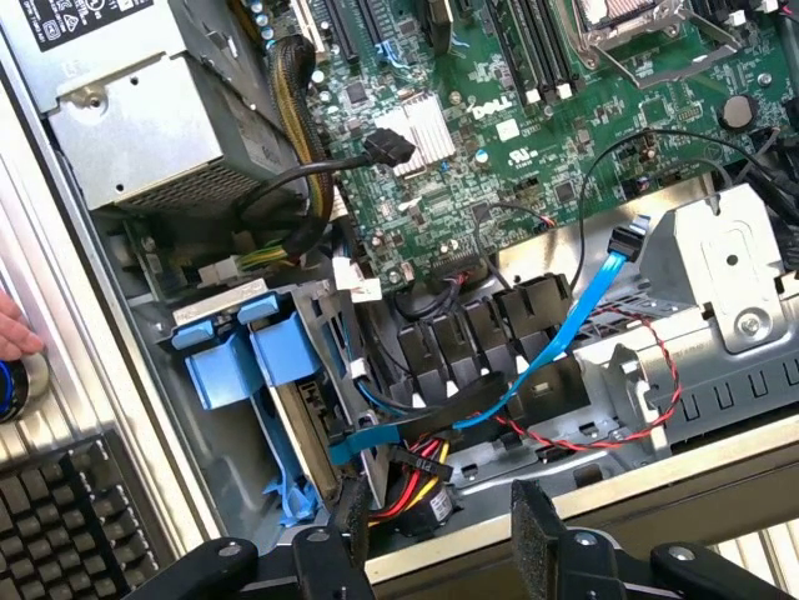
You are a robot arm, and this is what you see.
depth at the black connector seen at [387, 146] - 27.4 centimeters.
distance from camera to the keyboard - 36.5 centimeters.
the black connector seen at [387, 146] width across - 2.6 centimeters.
